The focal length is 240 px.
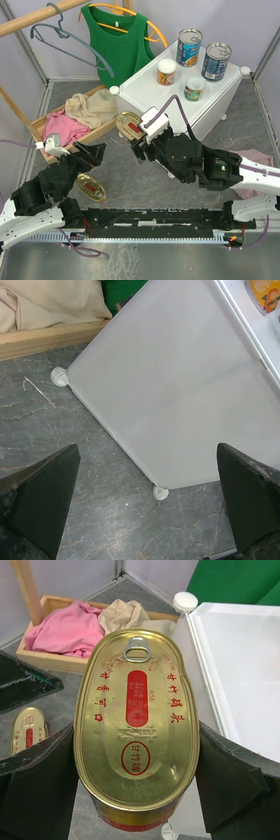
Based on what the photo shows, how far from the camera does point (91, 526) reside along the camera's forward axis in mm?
387

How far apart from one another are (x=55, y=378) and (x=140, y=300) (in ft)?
0.710

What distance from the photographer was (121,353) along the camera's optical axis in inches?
13.51

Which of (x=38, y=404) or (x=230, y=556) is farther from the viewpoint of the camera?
(x=230, y=556)

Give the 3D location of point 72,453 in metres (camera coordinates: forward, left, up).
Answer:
(0.143, 0.040, -0.020)

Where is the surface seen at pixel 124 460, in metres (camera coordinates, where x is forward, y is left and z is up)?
(0.474, 0.030, -0.080)

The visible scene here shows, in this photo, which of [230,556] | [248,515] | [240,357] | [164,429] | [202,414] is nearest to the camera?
[248,515]

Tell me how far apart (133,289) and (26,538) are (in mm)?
475

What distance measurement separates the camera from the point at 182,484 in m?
0.450

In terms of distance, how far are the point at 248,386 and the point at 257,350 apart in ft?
0.148

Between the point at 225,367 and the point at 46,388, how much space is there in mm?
298

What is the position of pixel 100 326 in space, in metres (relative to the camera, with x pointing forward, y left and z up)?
(0.493, 0.081, 0.195)

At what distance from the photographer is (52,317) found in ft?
1.338

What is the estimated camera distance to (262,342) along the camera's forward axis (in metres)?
0.260

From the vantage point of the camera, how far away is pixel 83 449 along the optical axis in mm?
424

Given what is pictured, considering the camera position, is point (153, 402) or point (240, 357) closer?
point (240, 357)

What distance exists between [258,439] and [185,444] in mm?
114

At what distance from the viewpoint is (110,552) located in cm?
39.1

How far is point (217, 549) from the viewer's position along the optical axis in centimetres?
56.4

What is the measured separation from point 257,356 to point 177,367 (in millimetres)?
98

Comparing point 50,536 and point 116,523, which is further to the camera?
point 116,523

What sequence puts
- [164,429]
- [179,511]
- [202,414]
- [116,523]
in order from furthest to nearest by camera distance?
1. [179,511]
2. [116,523]
3. [164,429]
4. [202,414]

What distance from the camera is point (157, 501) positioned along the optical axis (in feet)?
1.618
